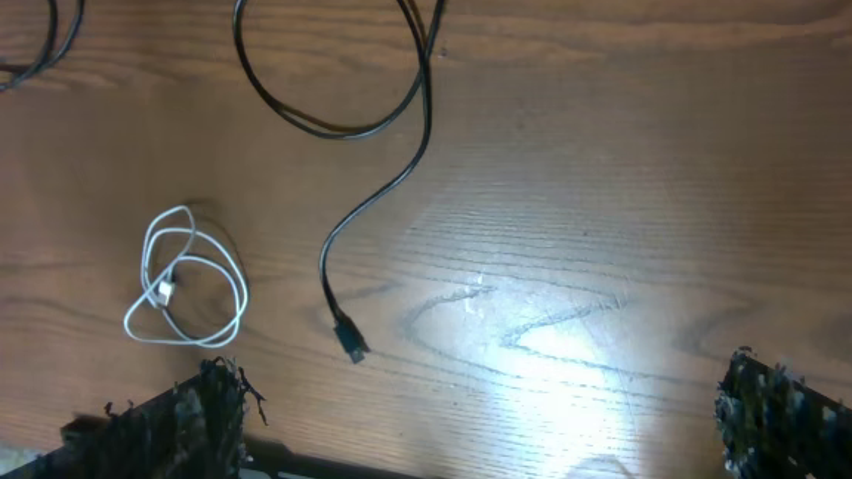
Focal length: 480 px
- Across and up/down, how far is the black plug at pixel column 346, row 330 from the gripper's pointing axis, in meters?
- left by 0.115 meters, down by 0.196 meters
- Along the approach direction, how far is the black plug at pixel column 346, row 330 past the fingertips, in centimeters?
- 29.3 centimeters
